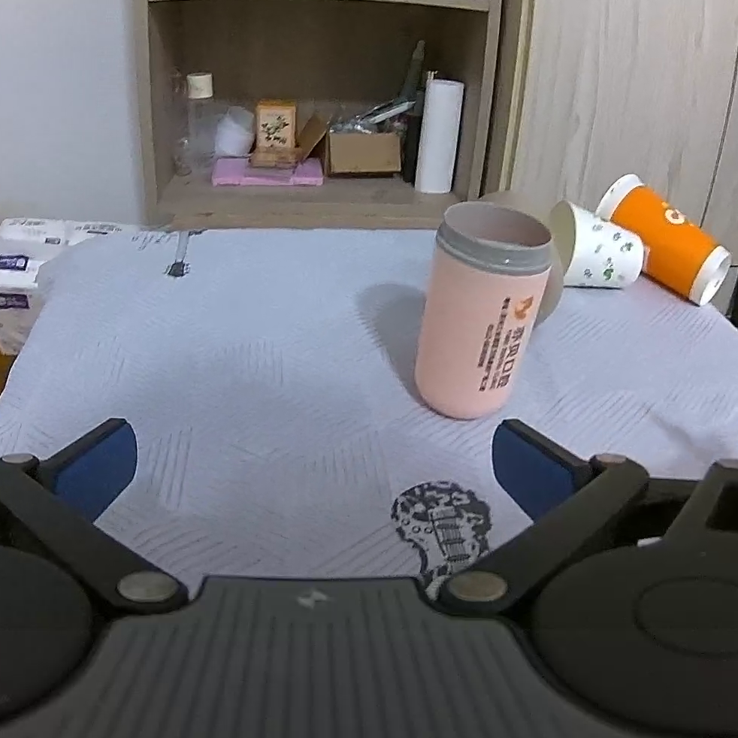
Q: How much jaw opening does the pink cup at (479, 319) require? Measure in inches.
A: 2.3 in
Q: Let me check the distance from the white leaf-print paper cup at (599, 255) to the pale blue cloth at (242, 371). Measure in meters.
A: 0.306 m
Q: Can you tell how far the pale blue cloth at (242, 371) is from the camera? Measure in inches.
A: 13.4 in
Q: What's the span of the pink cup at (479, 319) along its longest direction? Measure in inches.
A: 4.7 in
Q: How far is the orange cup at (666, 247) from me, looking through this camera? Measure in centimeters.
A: 44.5 cm
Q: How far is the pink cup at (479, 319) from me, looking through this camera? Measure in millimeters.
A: 269 mm
